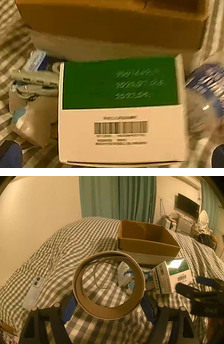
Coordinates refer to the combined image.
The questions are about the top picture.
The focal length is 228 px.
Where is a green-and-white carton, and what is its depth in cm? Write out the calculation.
Position in the image: (121, 114)
Edge pixels: (58, 116), (186, 108)
Apparent size = √((186 - 58)² + (116 - 108)²) = 128 px
Real size ≈ 8.8 cm
Depth = focal length × real size / apparent size = 228 × 8.8 / 128 = 15.7 cm
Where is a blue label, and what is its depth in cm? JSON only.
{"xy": [214, 92], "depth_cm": 20.4}
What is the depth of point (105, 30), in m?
0.233
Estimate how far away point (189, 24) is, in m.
0.201
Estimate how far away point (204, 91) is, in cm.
20.5
